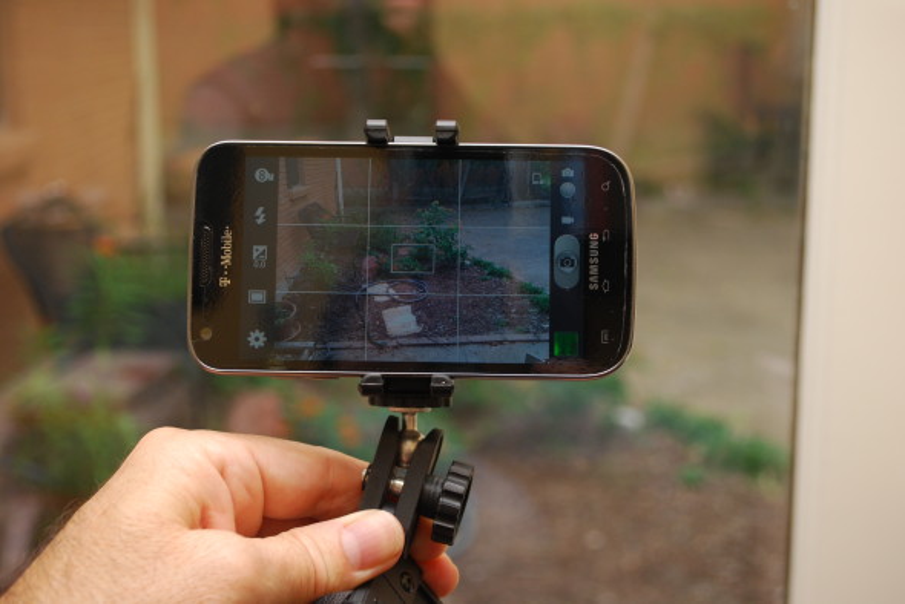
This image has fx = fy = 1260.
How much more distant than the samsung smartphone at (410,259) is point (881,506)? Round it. 0.08 m
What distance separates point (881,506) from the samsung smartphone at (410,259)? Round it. 0.20 m
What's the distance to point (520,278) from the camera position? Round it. 0.37 m
